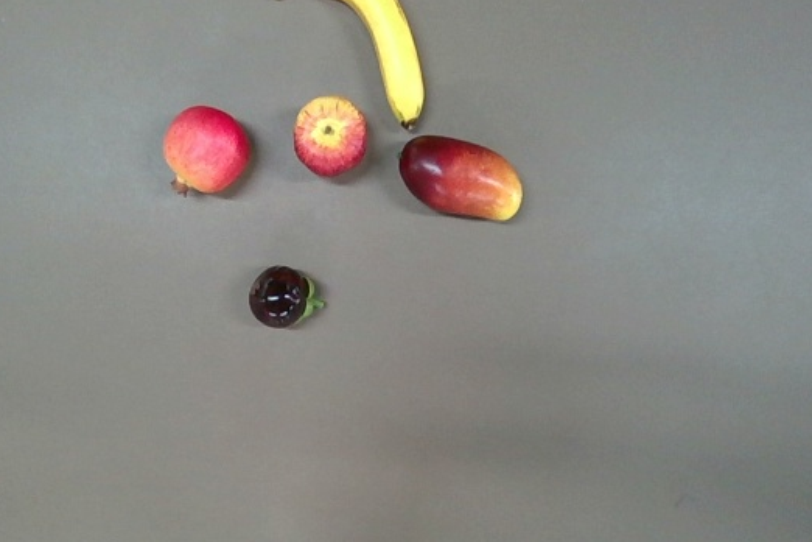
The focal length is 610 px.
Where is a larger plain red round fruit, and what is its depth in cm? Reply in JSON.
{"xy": [207, 147], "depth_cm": 55.0}
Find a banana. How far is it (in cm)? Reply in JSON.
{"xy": [397, 64], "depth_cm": 56.2}
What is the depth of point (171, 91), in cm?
60.8
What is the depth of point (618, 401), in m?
0.639
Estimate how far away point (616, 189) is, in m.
0.600
